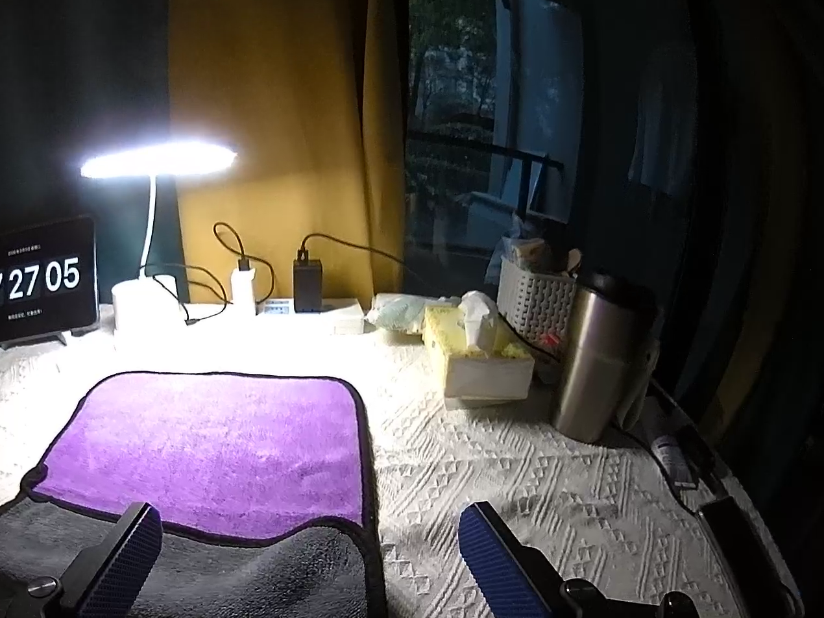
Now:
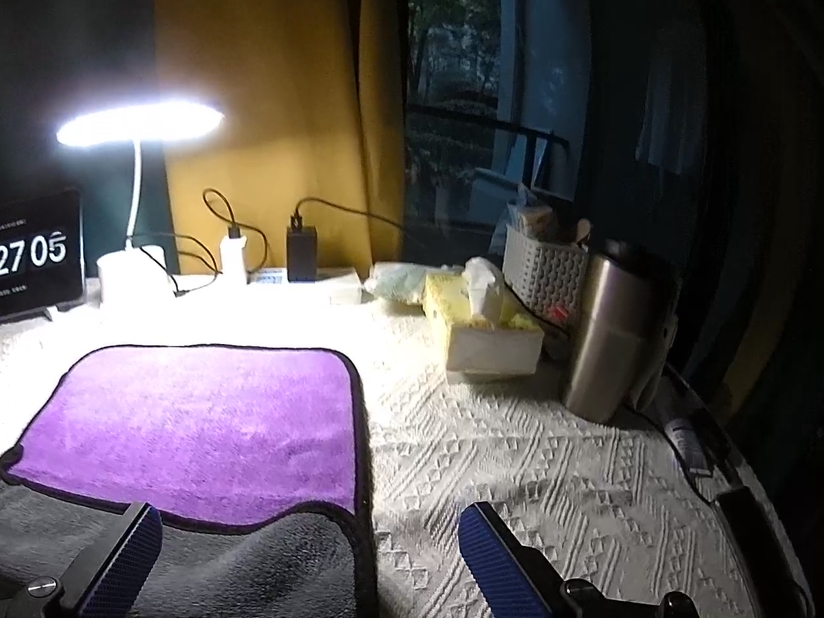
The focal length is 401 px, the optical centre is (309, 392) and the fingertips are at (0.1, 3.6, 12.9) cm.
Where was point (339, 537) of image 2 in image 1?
[350, 547]
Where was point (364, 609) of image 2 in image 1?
[375, 610]
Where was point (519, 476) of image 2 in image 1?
[511, 493]
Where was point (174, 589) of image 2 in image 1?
[202, 595]
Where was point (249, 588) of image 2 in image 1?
[272, 593]
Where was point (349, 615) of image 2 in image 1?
[362, 614]
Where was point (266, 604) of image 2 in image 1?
[287, 606]
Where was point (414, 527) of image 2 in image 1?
[416, 540]
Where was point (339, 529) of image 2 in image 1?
[350, 540]
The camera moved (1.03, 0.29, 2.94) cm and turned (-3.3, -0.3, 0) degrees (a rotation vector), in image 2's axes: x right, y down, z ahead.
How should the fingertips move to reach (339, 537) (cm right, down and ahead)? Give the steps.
In image 1: (350, 547)
Lens distortion: too large to triangulate
Depth by eye ≈ 21.0 cm
Right of the camera ≈ 1.6 cm
Down from the camera ≈ 8.0 cm
Offset = (right, down, depth) − fingertips = (1.6, 8.0, 21.0) − (0.1, 3.6, 12.9) = (1.5, 4.4, 8.1) cm
Would the fingertips close on that exact spot? no
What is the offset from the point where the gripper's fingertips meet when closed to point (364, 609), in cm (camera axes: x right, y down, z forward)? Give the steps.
In image 1: (375, 610)
Lens distortion: too large to triangulate
Depth by eye ≈ 17.3 cm
Right of the camera ≈ 2.7 cm
Down from the camera ≈ 10.6 cm
Offset = (right, down, depth) − fingertips = (2.7, 10.6, 17.3) − (0.1, 3.6, 12.9) = (2.6, 7.0, 4.4) cm
Would the fingertips close on that exact spot? no
